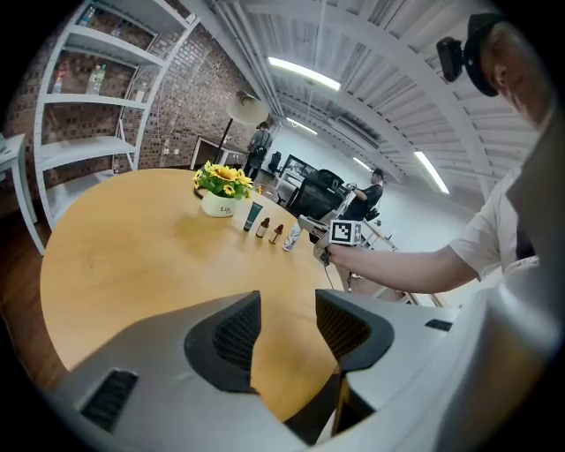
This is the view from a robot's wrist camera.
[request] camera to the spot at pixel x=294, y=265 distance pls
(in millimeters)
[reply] 454 millimeters.
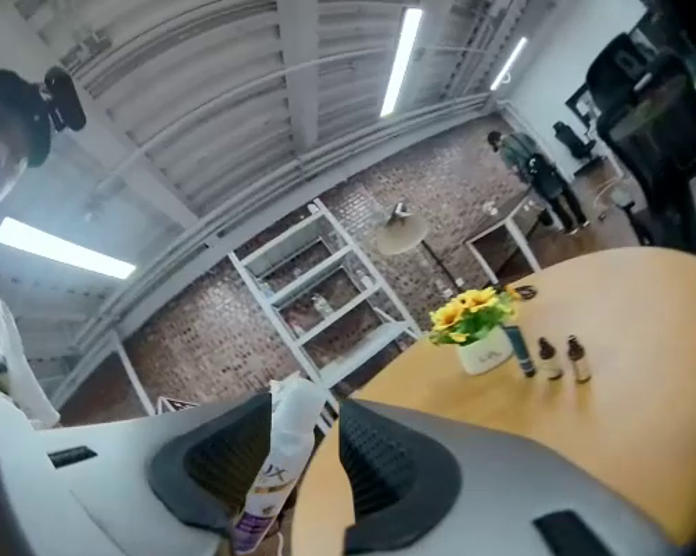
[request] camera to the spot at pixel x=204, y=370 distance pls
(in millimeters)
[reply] 2005 millimeters.
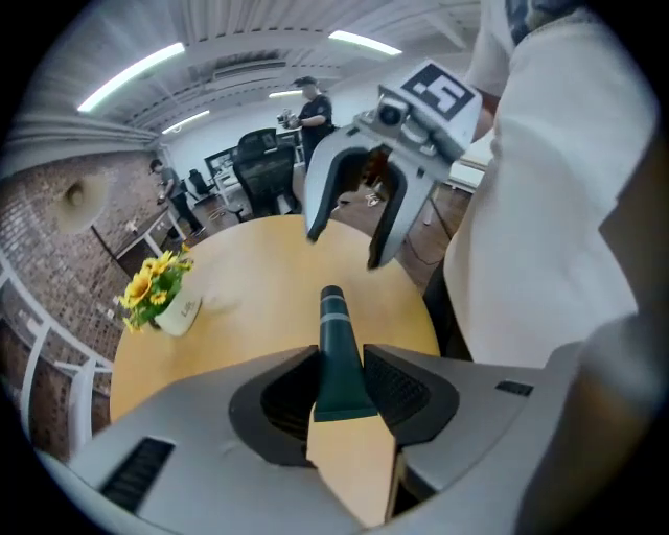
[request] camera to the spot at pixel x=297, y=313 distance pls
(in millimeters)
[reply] 312 millimeters.
